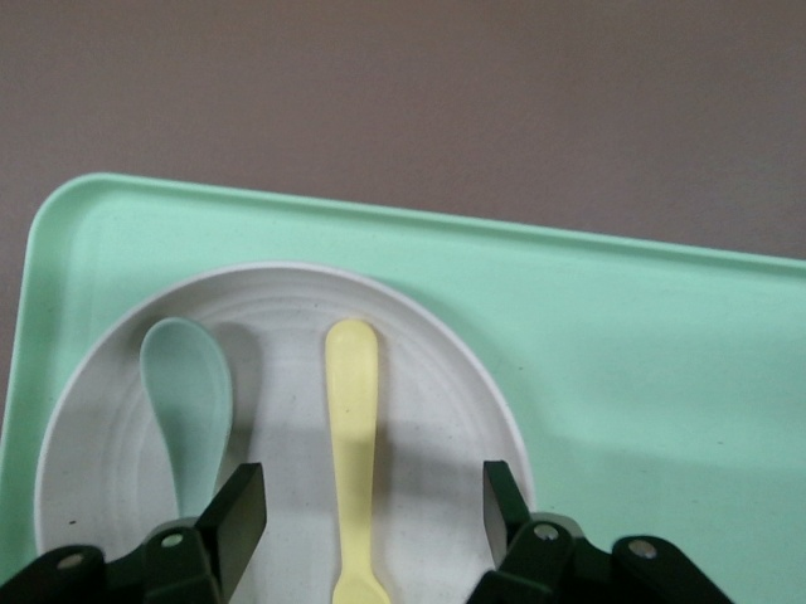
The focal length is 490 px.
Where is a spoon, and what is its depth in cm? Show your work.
Pixel: (183, 364)
Edges: (169, 317), (215, 481)
Size in pixels = √((215 - 169)² + (481 - 317)²) = 170 px
Real size ≈ 7.3 cm
Depth = focal length · real size / size in pixels = 490 · 7.3 / 170 = 21.0 cm
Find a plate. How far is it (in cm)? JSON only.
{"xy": [105, 487], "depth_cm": 20.9}
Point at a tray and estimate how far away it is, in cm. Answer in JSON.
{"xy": [645, 361], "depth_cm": 20.2}
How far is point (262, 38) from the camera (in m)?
0.216
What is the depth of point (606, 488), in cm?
20.3
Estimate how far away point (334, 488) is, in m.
0.210
